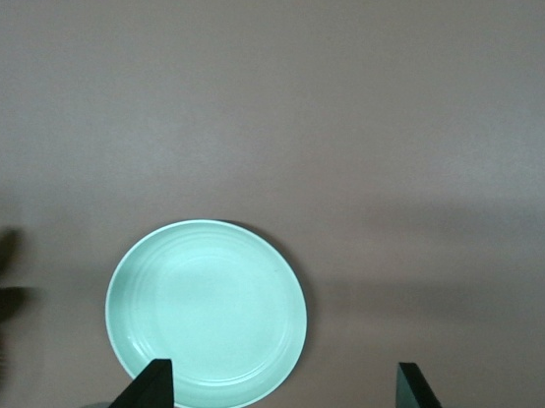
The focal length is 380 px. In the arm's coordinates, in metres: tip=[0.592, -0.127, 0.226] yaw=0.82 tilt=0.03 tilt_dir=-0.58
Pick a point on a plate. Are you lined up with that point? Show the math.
Plate: at (206, 314)
Spot straight below the gripper: (297, 279)
Offset right in the picture ≈ -0.097 m
Offset up in the picture ≈ -0.041 m
Picture right, in the arm's axes = (cos(yaw), sin(yaw)) = (cos(0.82), sin(0.82)) = (0.682, 0.731)
Picture up, in the arm's axes = (-sin(yaw), cos(yaw)) = (-0.731, 0.682)
Move = offset right * picture right + offset up * picture up = -0.097 * (0.682, 0.731) + (-0.041) * (-0.731, 0.682) = (-0.036, -0.099) m
New position = tip + move = (0.592, -0.127) + (-0.036, -0.099) = (0.556, -0.226) m
Distance to move = sqrt((-0.036)^2 + (-0.099)^2) = 0.105 m
Lined up (within 0.02 m)? 0.105 >= 0.02, so no
